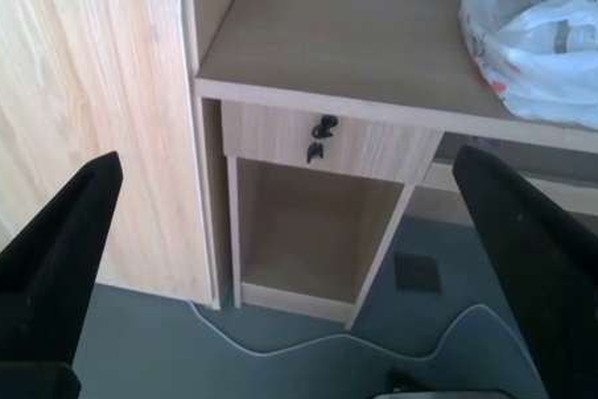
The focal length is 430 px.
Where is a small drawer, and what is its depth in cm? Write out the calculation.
Pixel: (375, 149)
Opposite edges: (224, 128), (431, 158)
Apparent size = sqrt((431 - 224)^2 + (158 - 128)^2) = 209 px
True size ≈ 28.8 cm
Depth = focal length * true size / apparent size = 430 * 28.8 / 209 = 59.3 cm
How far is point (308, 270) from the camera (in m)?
1.009
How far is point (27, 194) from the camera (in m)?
0.805
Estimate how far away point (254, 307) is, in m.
1.068
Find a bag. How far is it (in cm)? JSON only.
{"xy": [564, 49], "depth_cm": 47.9}
